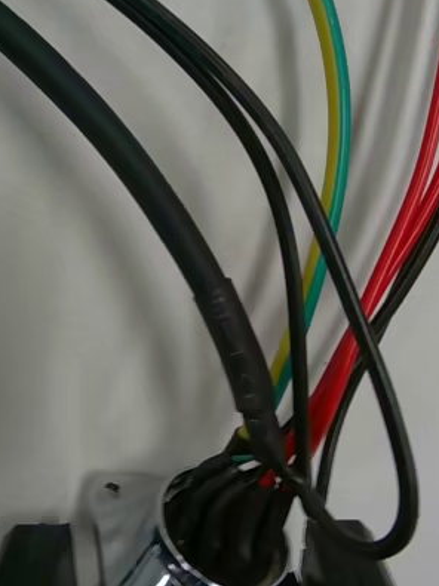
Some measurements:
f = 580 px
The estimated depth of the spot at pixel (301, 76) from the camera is 9.6 centimetres.
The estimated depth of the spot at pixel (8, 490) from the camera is 9.4 centimetres.
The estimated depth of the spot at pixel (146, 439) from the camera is 9.9 centimetres.
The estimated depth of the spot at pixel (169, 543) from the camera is 9.3 centimetres.
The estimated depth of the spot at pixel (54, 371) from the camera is 9.1 centimetres.
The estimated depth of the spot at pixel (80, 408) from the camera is 9.4 centimetres.
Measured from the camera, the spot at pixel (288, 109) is 9.6 centimetres away.
